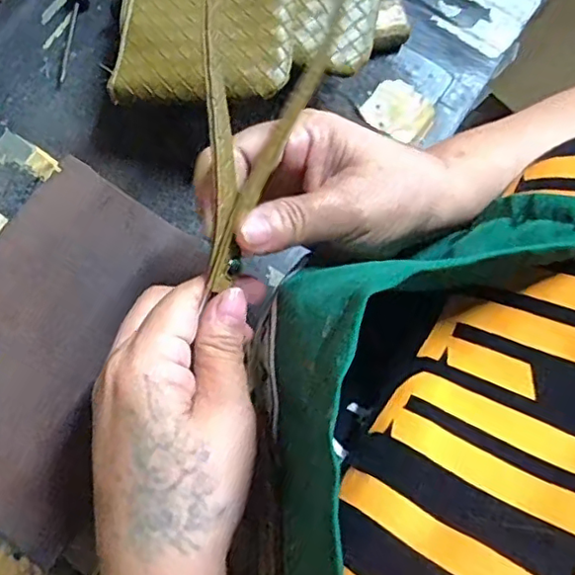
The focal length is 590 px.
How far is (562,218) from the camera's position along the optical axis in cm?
21.5

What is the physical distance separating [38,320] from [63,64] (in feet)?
0.651

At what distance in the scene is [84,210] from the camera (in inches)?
12.95

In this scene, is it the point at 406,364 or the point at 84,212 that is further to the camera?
the point at 84,212

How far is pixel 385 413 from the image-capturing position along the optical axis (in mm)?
214

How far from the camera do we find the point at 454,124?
449 mm

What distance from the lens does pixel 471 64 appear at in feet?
1.520

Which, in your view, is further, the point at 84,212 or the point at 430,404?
the point at 84,212

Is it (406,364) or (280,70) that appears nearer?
(406,364)

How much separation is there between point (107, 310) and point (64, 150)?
136 millimetres

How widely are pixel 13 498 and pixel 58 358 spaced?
0.071 meters

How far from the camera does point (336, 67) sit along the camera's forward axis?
34.9 cm

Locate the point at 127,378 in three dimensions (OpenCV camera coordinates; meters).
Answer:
(-0.053, 0.030, 0.194)

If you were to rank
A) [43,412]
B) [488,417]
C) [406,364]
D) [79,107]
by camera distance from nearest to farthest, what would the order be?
1. [488,417]
2. [406,364]
3. [43,412]
4. [79,107]

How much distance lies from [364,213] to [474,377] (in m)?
0.072

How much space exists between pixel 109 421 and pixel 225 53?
0.717 ft

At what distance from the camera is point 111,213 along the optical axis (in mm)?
331

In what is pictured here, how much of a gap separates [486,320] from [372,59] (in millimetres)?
275

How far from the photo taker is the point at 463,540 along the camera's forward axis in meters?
0.175

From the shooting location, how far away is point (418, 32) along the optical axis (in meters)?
0.461

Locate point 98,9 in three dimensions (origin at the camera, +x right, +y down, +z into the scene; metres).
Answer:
(-0.140, -0.206, 0.403)

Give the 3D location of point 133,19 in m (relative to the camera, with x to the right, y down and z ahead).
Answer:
(-0.094, -0.165, 0.338)

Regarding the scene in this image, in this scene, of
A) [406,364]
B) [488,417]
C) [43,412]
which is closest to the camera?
[488,417]
